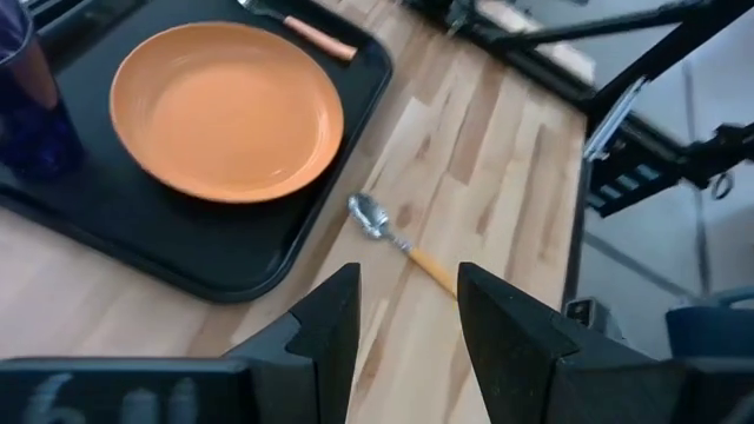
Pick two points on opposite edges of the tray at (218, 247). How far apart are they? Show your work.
Real size ≈ 32.9 cm
Edges: (74, 59), (328, 193)
Size in pixels = sqrt((328 - 74)^2 + (193 - 59)^2) = 287 px
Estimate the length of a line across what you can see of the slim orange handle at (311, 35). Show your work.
Real size ≈ 11.1 cm
Edges: (284, 21), (353, 56)
Size in pixels = sqrt((353 - 284)^2 + (56 - 21)^2) = 77 px
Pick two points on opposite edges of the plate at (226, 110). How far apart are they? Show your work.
Real size ≈ 25.3 cm
Edges: (111, 112), (342, 112)
Size in pixels = 342 - 111 = 231 px
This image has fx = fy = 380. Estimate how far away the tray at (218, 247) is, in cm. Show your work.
Distance = focal length * real size / size in pixels = 380 * 32.9 / 287 = 43.6 cm
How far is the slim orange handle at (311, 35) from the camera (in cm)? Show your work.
Distance = focal length * real size / size in pixels = 380 * 11.1 / 77 = 54.8 cm
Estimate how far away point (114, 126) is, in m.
0.384
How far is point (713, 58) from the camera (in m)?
3.116
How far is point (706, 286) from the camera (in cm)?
206.9
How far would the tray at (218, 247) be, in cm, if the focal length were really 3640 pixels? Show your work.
Distance = focal length * real size / size in pixels = 3640 * 32.9 / 287 = 417.3 cm
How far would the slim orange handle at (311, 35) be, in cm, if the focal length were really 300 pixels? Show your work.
Distance = focal length * real size / size in pixels = 300 * 11.1 / 77 = 43.2 cm
